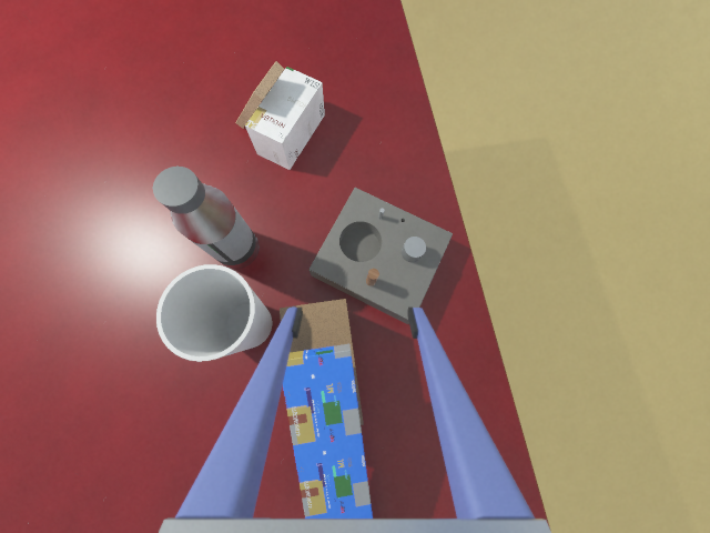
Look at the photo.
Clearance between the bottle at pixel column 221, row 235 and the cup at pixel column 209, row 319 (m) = 0.028
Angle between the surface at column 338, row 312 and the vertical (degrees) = 90
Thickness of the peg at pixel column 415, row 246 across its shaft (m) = 0.021
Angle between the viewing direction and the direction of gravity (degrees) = 15
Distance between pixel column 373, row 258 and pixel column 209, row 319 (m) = 0.170
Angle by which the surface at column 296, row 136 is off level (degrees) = 90
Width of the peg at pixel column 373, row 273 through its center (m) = 0.010
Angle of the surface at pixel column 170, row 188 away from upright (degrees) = 90
